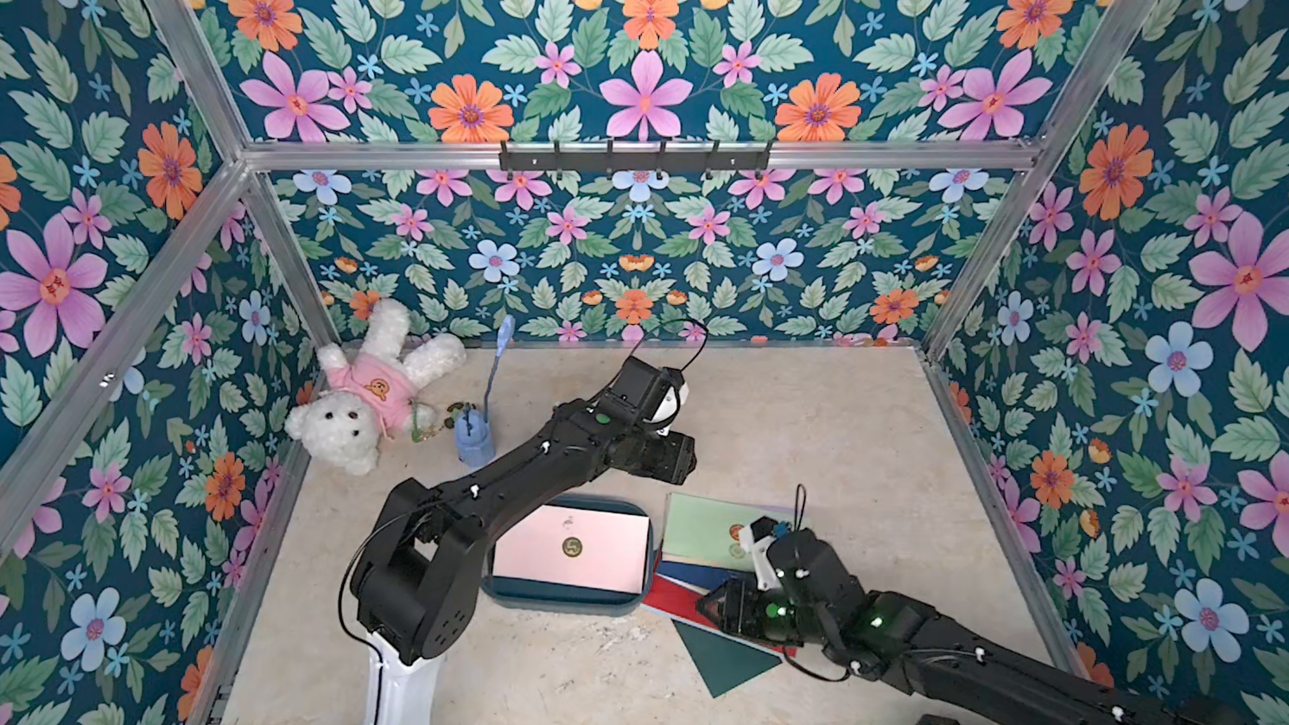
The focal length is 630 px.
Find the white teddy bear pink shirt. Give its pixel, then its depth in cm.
(364, 399), 103.2 cm
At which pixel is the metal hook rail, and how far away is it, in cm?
(556, 162), 93.3 cm
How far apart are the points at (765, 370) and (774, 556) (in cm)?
58.9
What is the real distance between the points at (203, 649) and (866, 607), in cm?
88.5
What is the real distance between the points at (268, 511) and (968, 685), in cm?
101.6
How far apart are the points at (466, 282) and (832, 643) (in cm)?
84.3
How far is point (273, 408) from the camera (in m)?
1.087
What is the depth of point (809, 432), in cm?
109.6
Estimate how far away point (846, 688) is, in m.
0.840
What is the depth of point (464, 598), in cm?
52.6
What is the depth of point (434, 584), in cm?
50.3
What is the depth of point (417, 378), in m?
1.100
